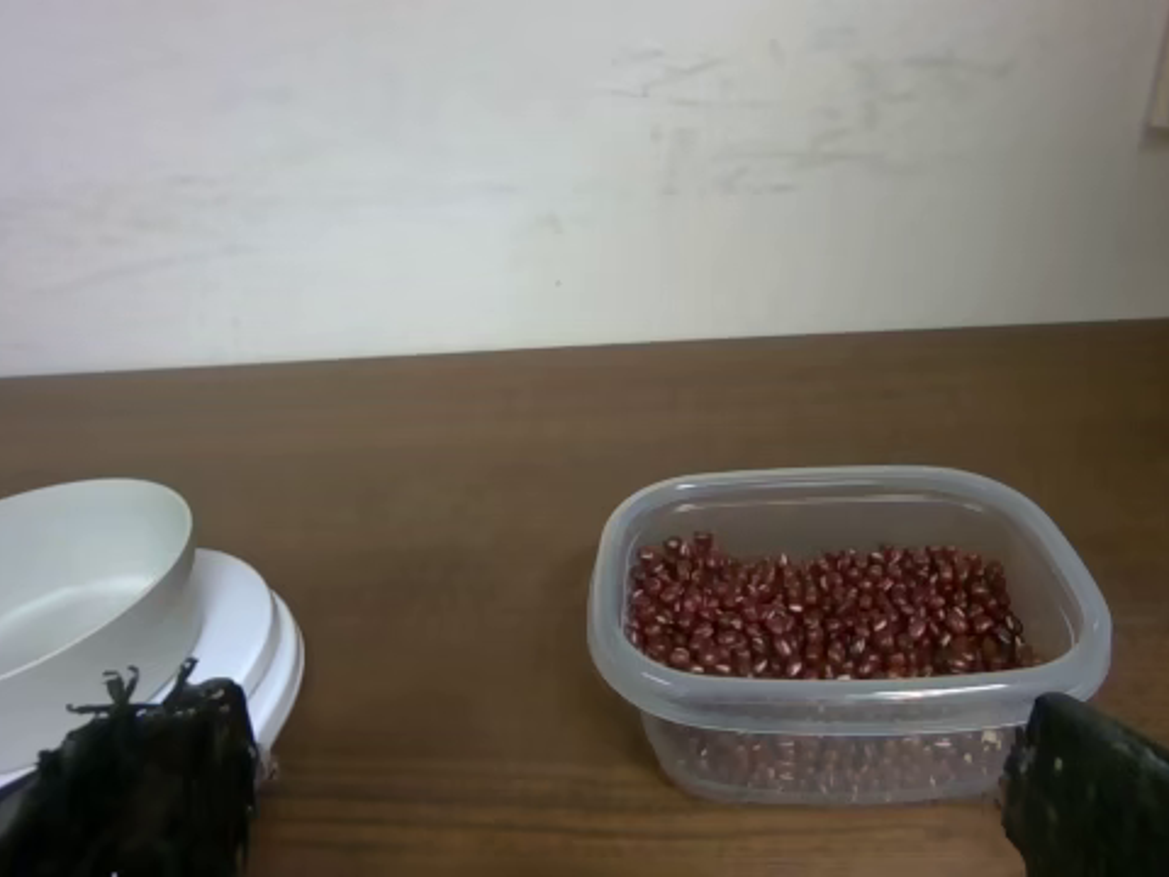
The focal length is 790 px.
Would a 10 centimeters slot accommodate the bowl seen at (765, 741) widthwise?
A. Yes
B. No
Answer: B. No
